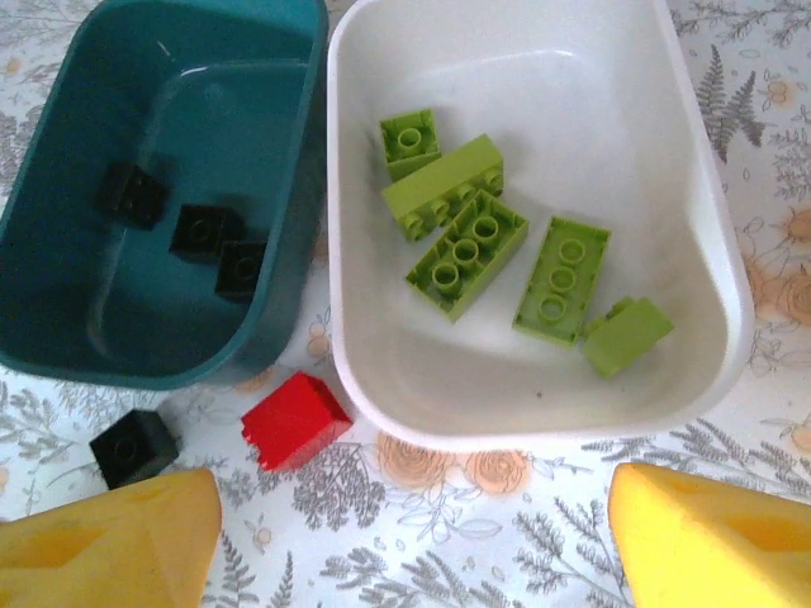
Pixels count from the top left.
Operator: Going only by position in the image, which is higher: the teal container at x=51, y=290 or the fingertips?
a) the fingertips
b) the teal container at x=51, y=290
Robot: b) the teal container at x=51, y=290
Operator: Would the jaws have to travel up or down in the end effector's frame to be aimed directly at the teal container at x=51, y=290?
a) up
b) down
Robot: b) down
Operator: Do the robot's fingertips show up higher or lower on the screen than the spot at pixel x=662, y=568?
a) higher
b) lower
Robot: a) higher
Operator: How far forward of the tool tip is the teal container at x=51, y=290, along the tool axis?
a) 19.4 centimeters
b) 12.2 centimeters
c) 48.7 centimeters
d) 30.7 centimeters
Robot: a) 19.4 centimeters
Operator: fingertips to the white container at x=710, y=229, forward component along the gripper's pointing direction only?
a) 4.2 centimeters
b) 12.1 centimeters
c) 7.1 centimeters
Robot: b) 12.1 centimeters
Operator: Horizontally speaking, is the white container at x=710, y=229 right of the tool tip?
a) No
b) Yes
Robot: b) Yes
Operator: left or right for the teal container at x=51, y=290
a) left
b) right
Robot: a) left
